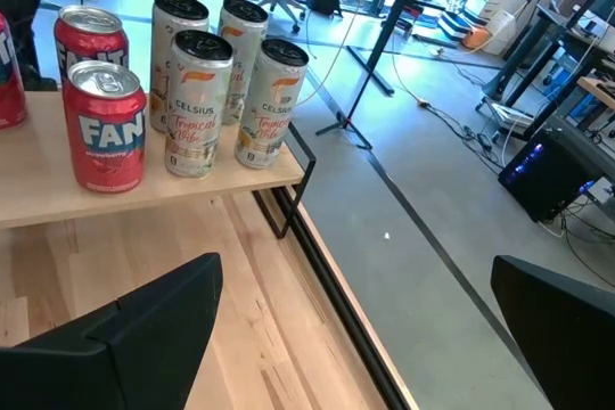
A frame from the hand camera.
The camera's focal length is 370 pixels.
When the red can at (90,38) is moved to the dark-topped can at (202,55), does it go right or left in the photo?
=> right
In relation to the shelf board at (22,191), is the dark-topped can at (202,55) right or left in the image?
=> right
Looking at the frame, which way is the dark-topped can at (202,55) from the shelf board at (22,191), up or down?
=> up
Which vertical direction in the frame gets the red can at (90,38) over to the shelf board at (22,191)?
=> down
